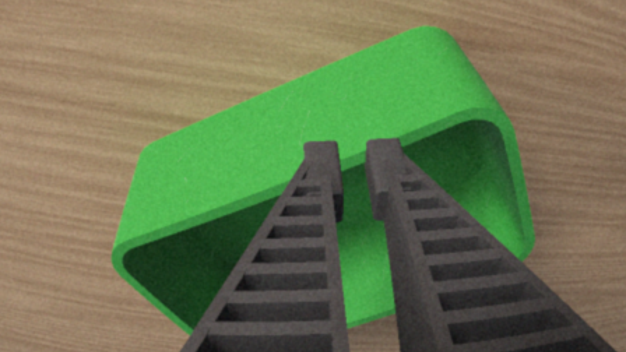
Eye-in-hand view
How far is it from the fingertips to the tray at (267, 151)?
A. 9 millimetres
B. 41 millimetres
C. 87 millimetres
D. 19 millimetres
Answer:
B
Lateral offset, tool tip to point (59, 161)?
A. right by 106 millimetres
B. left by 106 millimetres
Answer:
B
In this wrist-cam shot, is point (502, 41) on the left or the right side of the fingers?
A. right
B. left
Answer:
A
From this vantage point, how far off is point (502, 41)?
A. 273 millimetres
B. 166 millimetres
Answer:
B
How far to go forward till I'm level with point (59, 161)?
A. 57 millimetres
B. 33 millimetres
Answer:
A
